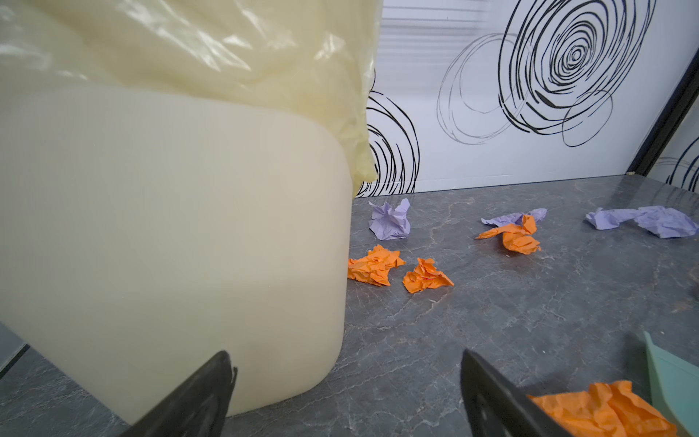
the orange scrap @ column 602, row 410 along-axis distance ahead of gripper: 3.2 centimeters.
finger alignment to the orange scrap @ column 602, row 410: Right by 17.6 centimeters / down by 9.4 centimeters.
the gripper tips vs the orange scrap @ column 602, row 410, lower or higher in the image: Higher.
